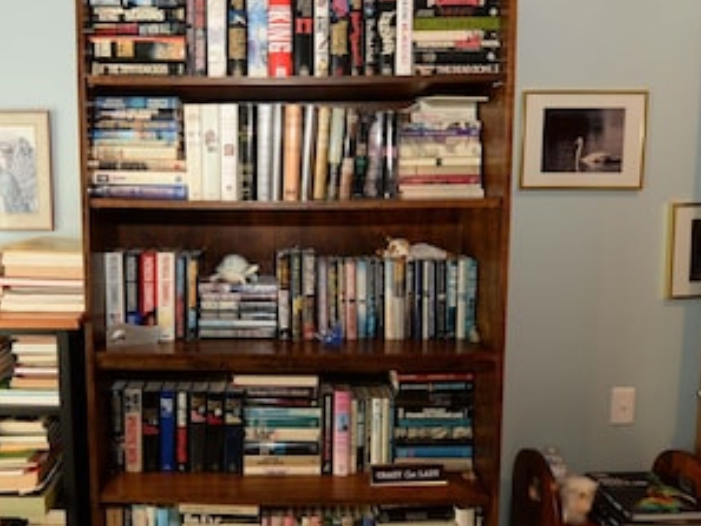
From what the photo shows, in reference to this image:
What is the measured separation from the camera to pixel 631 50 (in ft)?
6.36

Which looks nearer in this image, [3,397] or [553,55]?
[3,397]

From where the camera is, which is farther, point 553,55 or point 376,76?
point 553,55

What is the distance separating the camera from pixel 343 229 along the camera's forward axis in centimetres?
182

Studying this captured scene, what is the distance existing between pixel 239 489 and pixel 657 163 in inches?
61.1

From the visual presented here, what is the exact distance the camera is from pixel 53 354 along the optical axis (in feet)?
4.97

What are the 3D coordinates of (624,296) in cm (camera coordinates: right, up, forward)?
(82, -10, 205)

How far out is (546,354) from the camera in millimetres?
2044

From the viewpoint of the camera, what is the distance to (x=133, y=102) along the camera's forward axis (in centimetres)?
148

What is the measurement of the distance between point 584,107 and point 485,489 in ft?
3.72

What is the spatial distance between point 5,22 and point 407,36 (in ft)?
3.91

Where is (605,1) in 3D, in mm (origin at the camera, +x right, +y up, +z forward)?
(725, 774, 1909)

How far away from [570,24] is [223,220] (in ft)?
3.86

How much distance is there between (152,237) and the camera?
68.9 inches

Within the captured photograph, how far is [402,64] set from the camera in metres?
1.53

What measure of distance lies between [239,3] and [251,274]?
709mm

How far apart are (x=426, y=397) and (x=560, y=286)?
605 millimetres

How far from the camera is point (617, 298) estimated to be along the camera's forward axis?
2.04 meters

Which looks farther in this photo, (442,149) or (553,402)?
(553,402)

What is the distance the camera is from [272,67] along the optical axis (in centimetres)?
148

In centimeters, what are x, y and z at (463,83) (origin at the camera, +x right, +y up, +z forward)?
(28, 47, 164)
